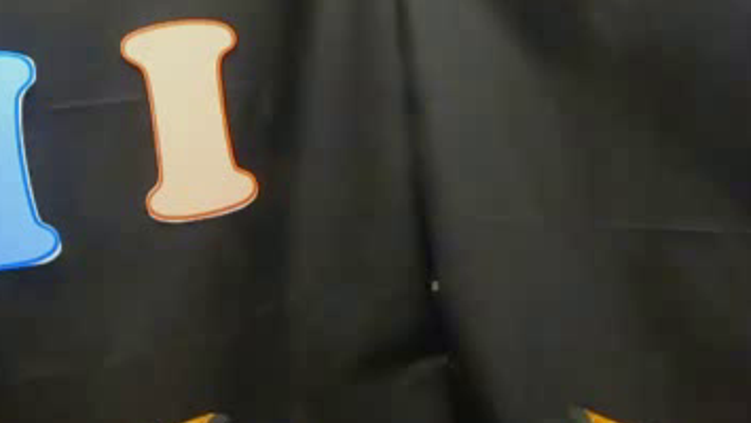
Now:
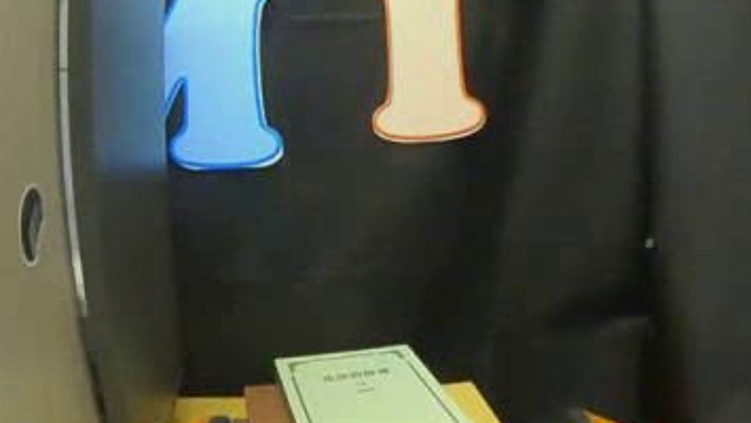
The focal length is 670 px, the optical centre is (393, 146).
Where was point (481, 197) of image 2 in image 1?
[263, 265]
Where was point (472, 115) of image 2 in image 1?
[245, 187]
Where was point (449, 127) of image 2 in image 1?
[223, 202]
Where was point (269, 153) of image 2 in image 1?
[48, 249]
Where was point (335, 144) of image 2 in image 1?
[112, 230]
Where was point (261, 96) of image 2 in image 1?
[32, 190]
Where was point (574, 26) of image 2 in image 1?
[335, 85]
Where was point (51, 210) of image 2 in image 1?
out of view
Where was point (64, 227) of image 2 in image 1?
out of view
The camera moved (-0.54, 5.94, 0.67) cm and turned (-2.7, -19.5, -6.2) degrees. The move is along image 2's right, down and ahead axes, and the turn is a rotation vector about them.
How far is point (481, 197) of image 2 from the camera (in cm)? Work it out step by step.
Match in image 1: (263, 265)
Lens distortion: too large to triangulate
Estimated depth ≈ 93.1 cm
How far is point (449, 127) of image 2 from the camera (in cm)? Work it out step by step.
Match in image 1: (223, 202)
Lens distortion: too large to triangulate
Estimated depth ≈ 91.2 cm
